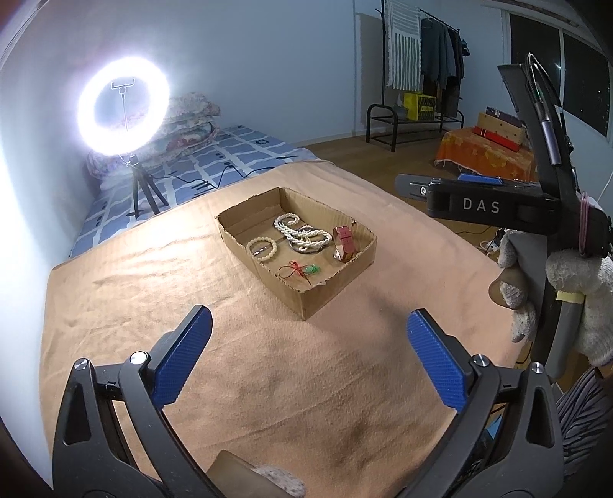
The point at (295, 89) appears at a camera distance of 163.6cm.
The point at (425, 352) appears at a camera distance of 8.8cm.
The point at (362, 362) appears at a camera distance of 27.4cm.
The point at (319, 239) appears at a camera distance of 45.9cm.
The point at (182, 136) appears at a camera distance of 99.8cm.
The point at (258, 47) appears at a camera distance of 126.3cm.
